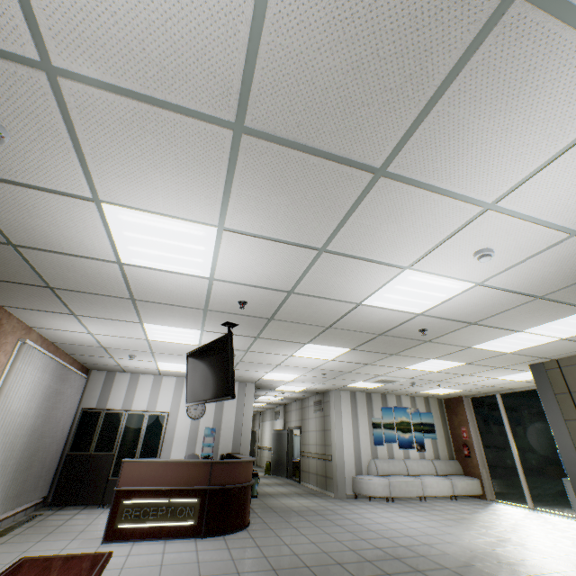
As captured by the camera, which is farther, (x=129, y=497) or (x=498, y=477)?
(x=498, y=477)

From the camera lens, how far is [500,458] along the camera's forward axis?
961cm

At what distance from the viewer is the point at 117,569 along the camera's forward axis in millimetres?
3879

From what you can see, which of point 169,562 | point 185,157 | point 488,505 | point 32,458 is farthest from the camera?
point 488,505

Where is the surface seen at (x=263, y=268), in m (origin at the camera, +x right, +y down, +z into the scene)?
(-0.28, -0.22, 3.22)

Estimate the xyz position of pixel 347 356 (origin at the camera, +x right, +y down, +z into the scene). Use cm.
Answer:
(135, 155, 648)

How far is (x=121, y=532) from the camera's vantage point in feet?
15.9

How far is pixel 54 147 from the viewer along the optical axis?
1924mm

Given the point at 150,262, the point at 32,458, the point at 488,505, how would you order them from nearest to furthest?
the point at 150,262, the point at 32,458, the point at 488,505

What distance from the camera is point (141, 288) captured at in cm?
374

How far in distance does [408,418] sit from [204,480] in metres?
8.44

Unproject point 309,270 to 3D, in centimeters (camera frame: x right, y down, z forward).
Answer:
(24, -20, 325)

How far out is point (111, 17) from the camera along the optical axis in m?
1.32

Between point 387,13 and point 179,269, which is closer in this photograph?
point 387,13

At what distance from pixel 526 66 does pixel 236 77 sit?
147cm

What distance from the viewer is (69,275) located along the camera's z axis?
3492mm

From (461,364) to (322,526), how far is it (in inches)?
187

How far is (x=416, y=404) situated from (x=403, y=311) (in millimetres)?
9120

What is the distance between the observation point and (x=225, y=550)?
4.64 metres

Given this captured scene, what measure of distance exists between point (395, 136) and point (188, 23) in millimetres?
1249

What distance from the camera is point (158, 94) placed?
5.27 ft

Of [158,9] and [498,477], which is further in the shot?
[498,477]

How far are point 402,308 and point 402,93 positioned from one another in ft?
9.85
